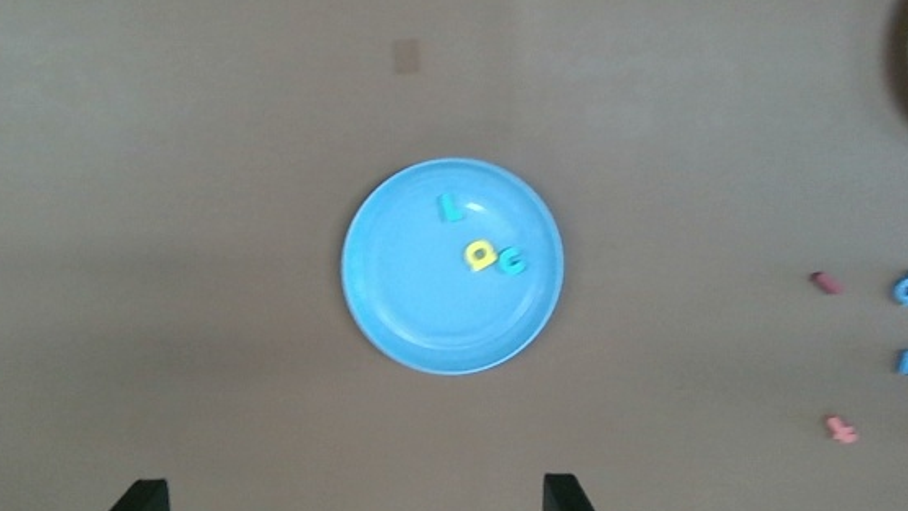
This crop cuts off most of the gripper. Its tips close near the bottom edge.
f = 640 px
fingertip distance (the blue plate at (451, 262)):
0.430 metres
